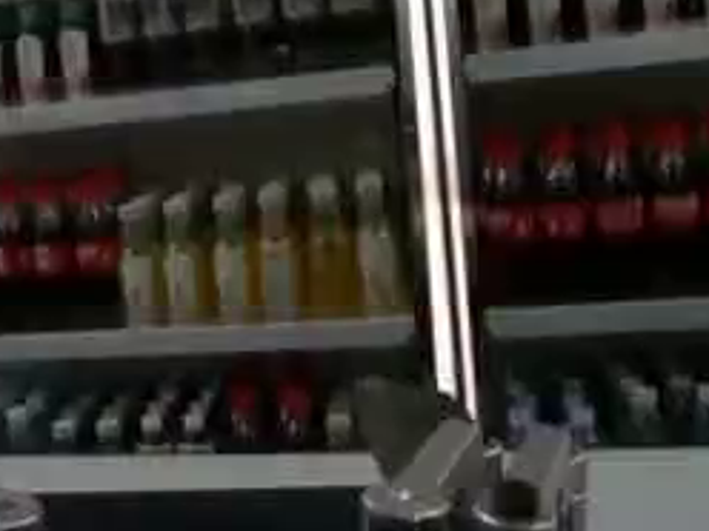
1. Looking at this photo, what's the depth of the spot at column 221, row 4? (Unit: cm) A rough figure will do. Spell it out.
one hundred forty centimetres
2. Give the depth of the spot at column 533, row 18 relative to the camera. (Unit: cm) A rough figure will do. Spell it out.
one hundred thirty-eight centimetres
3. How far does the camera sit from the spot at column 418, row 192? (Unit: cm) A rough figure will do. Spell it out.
one hundred twenty-seven centimetres
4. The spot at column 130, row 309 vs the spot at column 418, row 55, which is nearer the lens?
the spot at column 418, row 55
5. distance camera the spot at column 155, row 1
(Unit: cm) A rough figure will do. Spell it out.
one hundred forty centimetres
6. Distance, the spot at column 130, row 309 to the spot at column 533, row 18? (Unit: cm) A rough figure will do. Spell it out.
seventy-two centimetres
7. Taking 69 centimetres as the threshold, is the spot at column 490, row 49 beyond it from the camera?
yes
